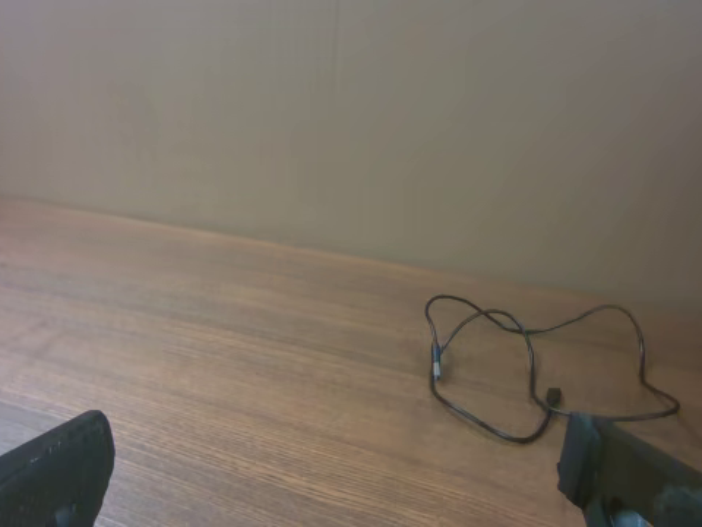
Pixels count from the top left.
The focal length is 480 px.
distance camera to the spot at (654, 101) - 0.513 m
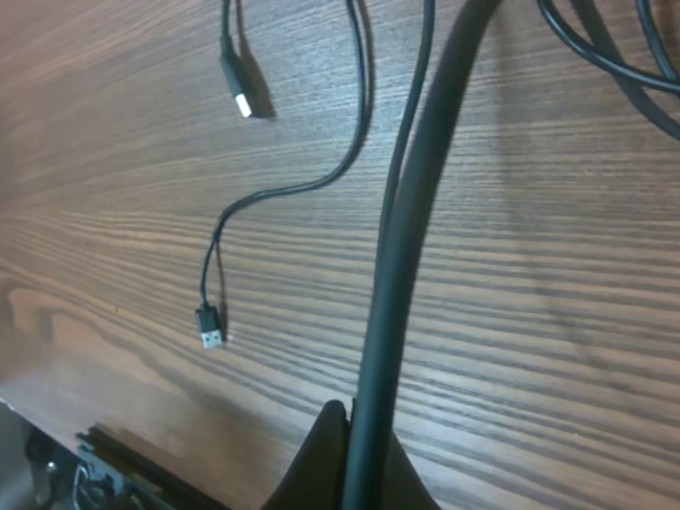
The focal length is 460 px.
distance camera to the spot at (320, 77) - 0.233 m
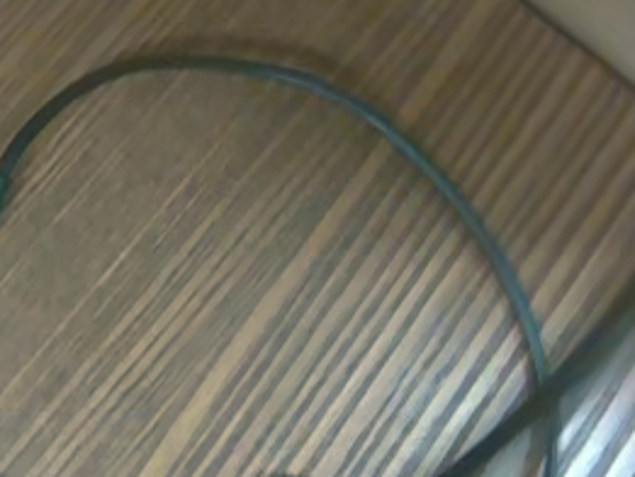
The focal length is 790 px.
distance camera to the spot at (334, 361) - 0.194 m
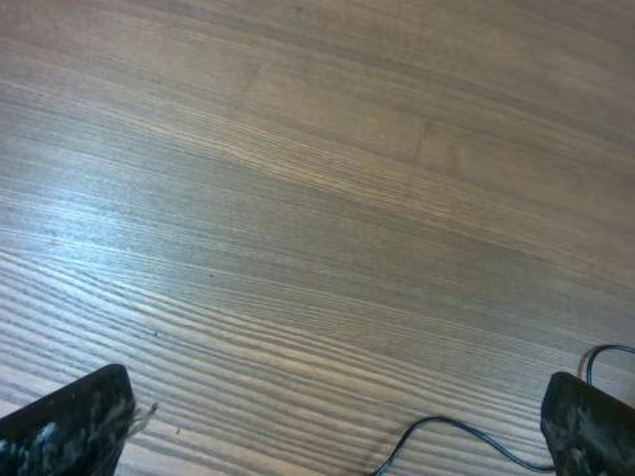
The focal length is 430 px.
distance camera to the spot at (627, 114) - 0.445 m
